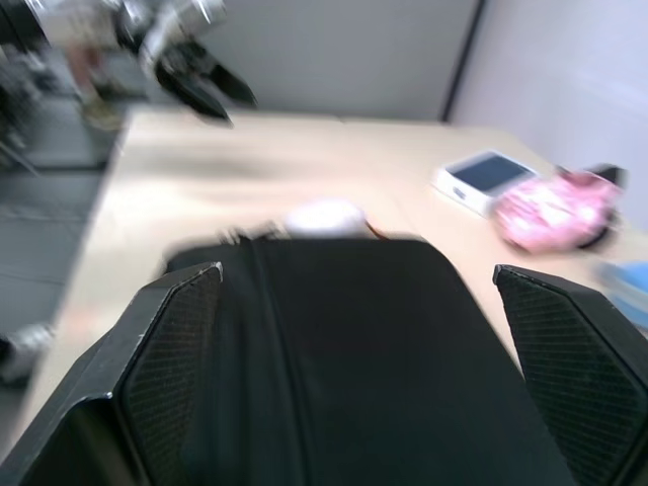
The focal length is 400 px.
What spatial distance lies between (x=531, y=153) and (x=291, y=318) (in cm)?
69.7

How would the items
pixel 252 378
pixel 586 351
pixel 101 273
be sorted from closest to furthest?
pixel 586 351 < pixel 252 378 < pixel 101 273

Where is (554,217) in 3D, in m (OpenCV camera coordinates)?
(0.279, -0.029, 0.481)

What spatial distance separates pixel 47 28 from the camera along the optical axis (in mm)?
393

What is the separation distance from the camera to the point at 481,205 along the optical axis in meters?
0.56

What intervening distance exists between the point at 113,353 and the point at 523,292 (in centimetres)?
8.4

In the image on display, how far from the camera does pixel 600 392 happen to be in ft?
0.21

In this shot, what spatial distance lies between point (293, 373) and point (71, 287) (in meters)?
0.21

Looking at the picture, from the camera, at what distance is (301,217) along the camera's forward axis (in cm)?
46.7

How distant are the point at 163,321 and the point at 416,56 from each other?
2.957ft

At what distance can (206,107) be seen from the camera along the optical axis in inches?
17.58

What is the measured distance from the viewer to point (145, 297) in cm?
7.5

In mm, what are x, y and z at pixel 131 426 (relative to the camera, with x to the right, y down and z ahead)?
(-29, 27, 58)

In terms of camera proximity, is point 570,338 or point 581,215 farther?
point 581,215

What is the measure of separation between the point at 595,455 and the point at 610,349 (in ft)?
0.06

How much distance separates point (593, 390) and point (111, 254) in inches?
15.67

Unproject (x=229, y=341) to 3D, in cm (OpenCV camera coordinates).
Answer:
(-6.8, 7.2, 28.4)

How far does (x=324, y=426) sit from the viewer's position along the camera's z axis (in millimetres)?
244

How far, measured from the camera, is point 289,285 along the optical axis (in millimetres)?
339

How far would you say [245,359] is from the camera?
0.27 metres

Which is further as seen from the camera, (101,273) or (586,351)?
(101,273)

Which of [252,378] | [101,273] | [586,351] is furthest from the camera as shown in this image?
[101,273]
